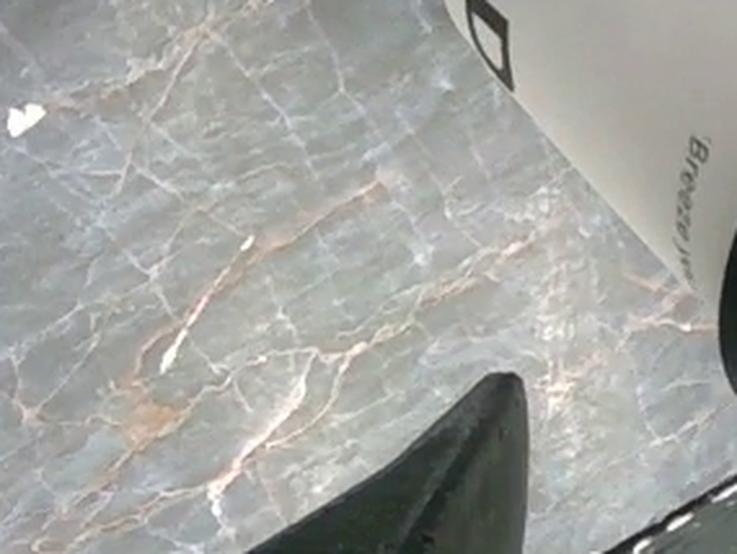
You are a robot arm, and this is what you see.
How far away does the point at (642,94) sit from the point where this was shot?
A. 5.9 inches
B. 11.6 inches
A
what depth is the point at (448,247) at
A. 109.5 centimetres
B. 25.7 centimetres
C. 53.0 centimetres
B
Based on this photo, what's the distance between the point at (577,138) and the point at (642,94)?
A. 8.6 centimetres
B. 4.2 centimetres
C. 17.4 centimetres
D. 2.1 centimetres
D
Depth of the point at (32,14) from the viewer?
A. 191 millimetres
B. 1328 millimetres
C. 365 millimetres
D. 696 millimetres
A
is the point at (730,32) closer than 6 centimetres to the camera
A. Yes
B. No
B
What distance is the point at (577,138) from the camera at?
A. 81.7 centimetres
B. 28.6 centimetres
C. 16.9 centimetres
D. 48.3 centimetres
C
